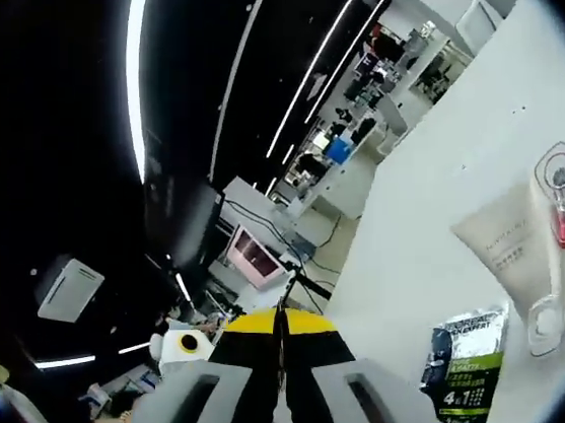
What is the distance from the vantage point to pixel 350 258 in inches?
27.30

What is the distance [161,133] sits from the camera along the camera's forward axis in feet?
8.010

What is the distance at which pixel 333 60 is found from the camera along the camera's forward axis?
186.82 inches

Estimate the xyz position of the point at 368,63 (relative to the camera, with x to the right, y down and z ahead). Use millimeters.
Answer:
(1964, -3398, 3755)

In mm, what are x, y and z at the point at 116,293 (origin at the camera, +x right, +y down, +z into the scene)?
(-3257, 1587, 3031)

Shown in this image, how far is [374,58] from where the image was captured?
3567 mm

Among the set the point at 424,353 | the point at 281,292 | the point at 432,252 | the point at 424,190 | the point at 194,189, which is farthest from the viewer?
the point at 281,292

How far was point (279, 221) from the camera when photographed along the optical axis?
4.073 meters

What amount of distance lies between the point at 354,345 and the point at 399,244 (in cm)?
25.8

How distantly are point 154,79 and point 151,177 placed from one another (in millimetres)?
1942

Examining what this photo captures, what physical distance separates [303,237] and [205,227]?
350.1 centimetres

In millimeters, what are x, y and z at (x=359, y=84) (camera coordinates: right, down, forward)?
(1882, -3115, 4352)

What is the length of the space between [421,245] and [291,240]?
3800 mm

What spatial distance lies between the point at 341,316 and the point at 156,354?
436mm

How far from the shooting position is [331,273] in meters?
2.678

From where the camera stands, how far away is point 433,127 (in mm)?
627

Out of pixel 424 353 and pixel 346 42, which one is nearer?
pixel 424 353

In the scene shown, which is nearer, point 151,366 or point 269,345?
point 269,345

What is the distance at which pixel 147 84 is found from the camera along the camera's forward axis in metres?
1.697

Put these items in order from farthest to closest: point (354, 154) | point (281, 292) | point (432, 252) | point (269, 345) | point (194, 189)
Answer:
point (354, 154), point (281, 292), point (194, 189), point (432, 252), point (269, 345)

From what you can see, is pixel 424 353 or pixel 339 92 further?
pixel 339 92

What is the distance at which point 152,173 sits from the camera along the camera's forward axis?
0.661 metres

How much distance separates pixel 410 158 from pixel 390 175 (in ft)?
0.430
